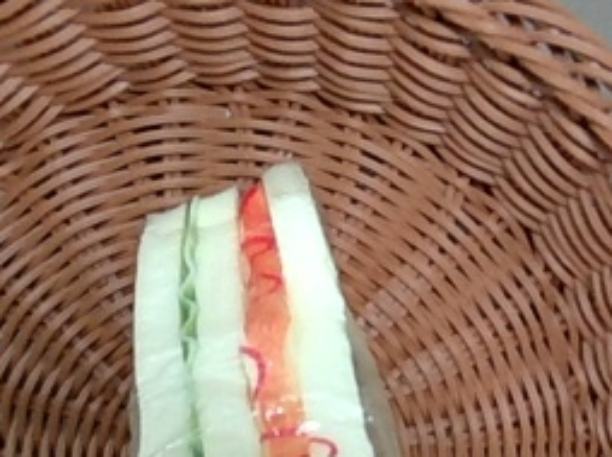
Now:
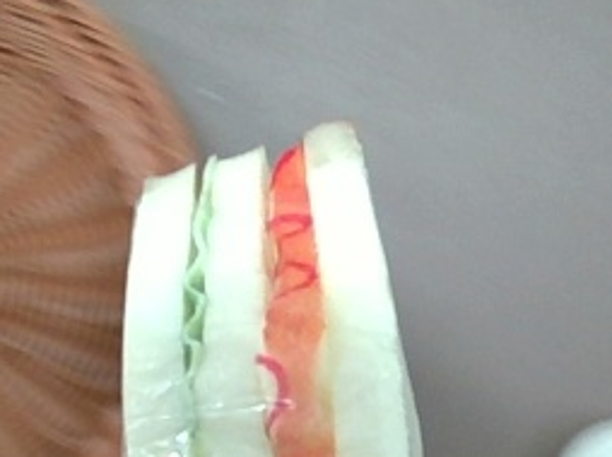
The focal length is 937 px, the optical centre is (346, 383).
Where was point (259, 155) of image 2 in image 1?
moved
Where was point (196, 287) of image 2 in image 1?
moved
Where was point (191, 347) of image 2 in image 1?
moved
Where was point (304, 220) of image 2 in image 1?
moved
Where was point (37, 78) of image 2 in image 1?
[516, 236]
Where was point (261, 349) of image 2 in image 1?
moved
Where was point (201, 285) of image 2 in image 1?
moved
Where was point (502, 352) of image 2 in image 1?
out of view
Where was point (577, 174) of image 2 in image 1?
out of view
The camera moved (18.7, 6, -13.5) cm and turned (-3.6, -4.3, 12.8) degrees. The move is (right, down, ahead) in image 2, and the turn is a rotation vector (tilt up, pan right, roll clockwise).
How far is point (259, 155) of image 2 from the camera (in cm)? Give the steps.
In image 1: it moved, so can't triangulate
Depth ~ 19.5 cm
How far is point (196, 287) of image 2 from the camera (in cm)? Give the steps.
In image 1: it moved, so can't triangulate
Depth ~ 17.8 cm
